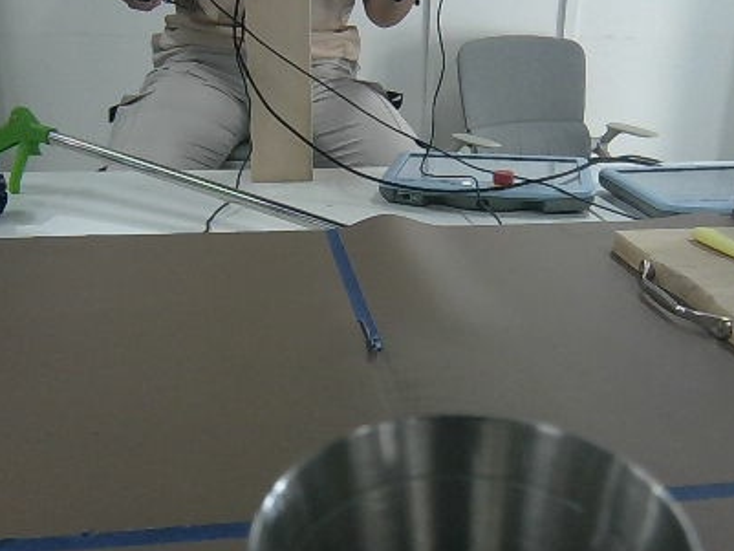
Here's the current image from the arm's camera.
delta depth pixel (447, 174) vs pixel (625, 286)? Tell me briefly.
Roughly 62.8 cm farther from the camera.

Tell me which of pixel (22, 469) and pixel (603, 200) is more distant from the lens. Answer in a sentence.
The more distant is pixel (603, 200).

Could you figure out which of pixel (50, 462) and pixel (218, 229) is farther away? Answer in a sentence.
Pixel (218, 229) is further.

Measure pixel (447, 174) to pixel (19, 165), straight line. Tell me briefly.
About 60.4 cm apart.

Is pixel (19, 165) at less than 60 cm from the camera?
no

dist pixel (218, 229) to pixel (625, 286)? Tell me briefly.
60.2 cm

